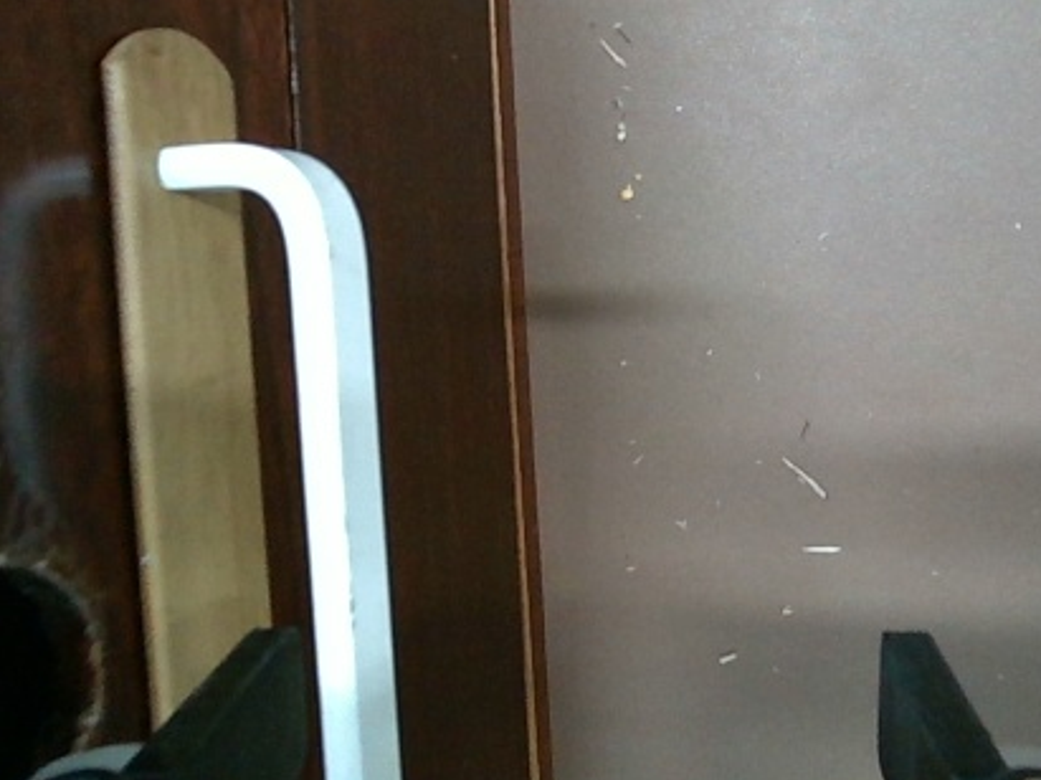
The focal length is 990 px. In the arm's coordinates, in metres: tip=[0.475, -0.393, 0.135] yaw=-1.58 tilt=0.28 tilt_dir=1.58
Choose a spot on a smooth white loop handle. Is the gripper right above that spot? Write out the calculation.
Smooth white loop handle: pixel (317, 211)
Going straight down, the gripper lands at: (751, 451)
Error right in the picture ≈ -0.041 m
Error up in the picture ≈ 0.077 m
Picture right, in the arm's axes = (cos(yaw), sin(yaw)) = (cos(-1.58), sin(-1.58)) = (-0.009, -1.000)
Picture up, in the arm's axes = (-sin(yaw), cos(yaw)) = (1.000, -0.009)
Move = error right × picture right + error up × picture up = -0.041 × (-0.009, -1.000) + 0.077 × (1.000, -0.009) = (0.077, 0.040) m
Target = tip + move = (0.475, -0.393) + (0.077, 0.040) = (0.552, -0.353) m
Distance to move = √(0.077² + 0.040²) = 0.087 m
Lined up (within 0.02 m)? 0.087 ≥ 0.02, so no
